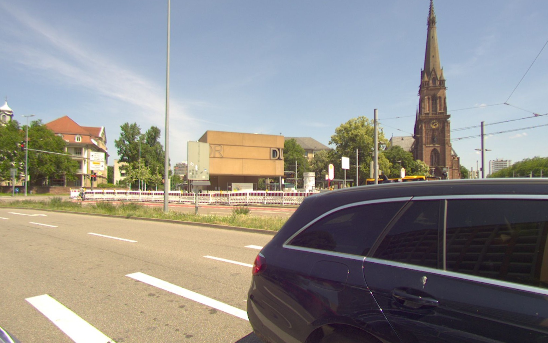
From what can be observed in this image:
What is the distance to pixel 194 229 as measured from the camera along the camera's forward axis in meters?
11.5

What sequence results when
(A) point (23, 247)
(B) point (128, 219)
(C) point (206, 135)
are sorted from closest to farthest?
1. (A) point (23, 247)
2. (B) point (128, 219)
3. (C) point (206, 135)

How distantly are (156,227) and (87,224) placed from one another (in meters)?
3.48

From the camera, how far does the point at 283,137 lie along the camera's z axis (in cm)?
4082

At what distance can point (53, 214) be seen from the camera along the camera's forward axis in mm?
20269

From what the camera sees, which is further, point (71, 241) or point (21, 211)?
point (21, 211)

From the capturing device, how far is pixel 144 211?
18522 millimetres

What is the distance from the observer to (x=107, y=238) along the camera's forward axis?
976cm

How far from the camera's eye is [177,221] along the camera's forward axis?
533 inches

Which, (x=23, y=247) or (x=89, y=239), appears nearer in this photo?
(x=23, y=247)

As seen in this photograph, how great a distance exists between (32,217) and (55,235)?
9.61m

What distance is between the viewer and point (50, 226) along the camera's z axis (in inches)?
532

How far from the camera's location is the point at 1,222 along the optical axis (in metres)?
15.7

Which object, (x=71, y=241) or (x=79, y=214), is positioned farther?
(x=79, y=214)

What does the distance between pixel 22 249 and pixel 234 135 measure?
3102 cm

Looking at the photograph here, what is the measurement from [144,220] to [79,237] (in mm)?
4331

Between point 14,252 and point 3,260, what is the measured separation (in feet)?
3.52

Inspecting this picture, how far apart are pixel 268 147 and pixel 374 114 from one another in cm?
1718

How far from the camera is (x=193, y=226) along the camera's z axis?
1240 centimetres

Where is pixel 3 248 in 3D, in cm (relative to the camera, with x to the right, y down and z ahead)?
(-681, 187, 878)

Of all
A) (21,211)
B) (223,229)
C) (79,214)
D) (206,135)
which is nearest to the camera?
(223,229)

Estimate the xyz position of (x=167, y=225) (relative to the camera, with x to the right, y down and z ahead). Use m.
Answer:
(-4.05, 1.99, 13.04)

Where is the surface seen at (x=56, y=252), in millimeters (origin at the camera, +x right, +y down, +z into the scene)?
(-4981, 1801, 7924)
